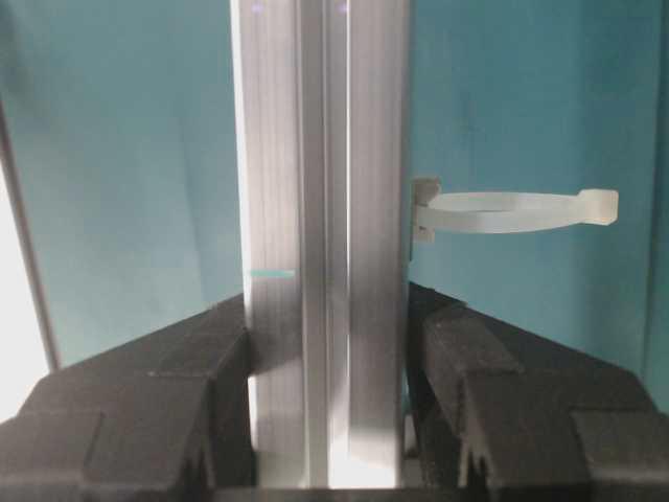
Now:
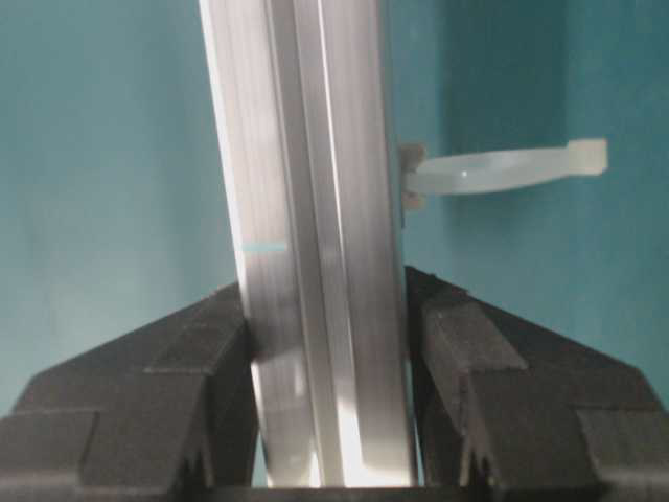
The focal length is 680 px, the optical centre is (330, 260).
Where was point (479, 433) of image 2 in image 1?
on the gripper
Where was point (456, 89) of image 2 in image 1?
[469, 122]
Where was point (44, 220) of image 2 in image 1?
[203, 199]
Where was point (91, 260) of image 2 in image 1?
[230, 227]
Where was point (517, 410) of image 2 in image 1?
on the gripper
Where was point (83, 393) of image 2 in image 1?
on the gripper
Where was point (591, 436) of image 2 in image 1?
on the gripper
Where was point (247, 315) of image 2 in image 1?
on the gripper
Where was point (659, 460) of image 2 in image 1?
on the gripper
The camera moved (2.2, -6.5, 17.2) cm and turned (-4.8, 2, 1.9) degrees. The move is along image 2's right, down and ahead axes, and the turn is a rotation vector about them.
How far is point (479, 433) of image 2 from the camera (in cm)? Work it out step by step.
In image 1: it moves with the camera, so can't triangulate
Depth by eye ≈ 8.5 cm
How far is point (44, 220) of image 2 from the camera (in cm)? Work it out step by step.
In image 1: (203, 199)
Lens distortion: small
Without the rotation = (203, 199) rotated by (4.8, -2, -1.9) degrees = (174, 145)
Shift in x = 174 − 44 = 130 px
Pixels from centre = 174 − 330 = -156 px
Depth = (focal length × move right − pixels from centre × move ahead) ÷ shift = (680 × 2.2 − (-156) × 17.2) ÷ 130 = (1496 − (-2683.2)) ÷ 130 = 4179.2 ÷ 130 = 32.1 cm
